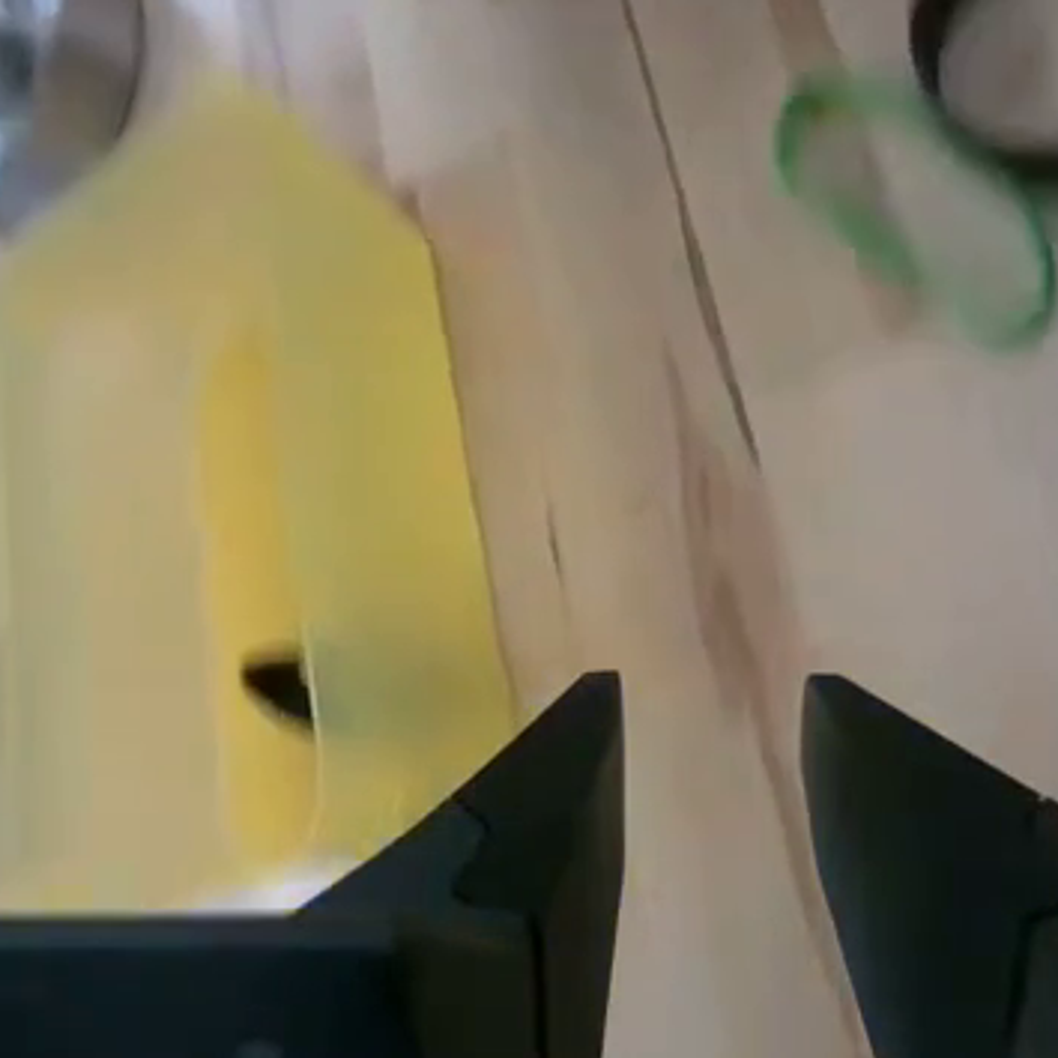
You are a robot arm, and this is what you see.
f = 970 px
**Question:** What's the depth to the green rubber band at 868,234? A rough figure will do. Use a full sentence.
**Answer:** The green rubber band at 868,234 has a depth from the camera of 8 in.

